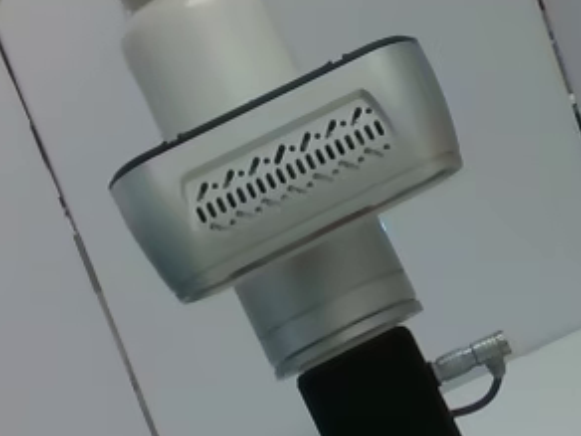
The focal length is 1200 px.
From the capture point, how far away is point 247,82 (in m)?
0.409

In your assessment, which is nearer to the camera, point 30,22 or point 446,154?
point 446,154

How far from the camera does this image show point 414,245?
36.79 inches

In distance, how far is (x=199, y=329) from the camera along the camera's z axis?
2.926 ft

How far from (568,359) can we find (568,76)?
23.3 cm

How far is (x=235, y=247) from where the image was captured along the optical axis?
1.219ft

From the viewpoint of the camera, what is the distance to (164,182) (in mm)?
374

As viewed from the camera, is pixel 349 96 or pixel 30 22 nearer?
pixel 349 96

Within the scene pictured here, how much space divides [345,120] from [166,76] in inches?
3.05

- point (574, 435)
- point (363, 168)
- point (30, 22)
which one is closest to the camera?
point (363, 168)

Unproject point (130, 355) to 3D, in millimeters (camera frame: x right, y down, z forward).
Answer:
(-113, 98, 878)

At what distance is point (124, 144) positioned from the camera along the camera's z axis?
0.879m

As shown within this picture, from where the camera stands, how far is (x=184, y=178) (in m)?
0.373

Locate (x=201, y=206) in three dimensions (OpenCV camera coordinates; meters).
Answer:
(-0.027, -0.004, 0.371)

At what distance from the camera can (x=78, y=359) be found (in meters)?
0.870

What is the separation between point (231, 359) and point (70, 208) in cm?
15.9

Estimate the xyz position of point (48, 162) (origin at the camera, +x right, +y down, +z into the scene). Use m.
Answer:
(-0.167, -0.039, 0.867)

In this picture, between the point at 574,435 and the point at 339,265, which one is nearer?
the point at 339,265

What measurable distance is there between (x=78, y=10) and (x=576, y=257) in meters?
0.430

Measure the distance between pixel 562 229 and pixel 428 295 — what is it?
127 millimetres

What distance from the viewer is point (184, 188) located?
1.222 feet

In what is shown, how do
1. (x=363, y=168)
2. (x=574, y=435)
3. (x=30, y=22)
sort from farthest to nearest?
(x=30, y=22), (x=574, y=435), (x=363, y=168)

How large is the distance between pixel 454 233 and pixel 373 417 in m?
0.554
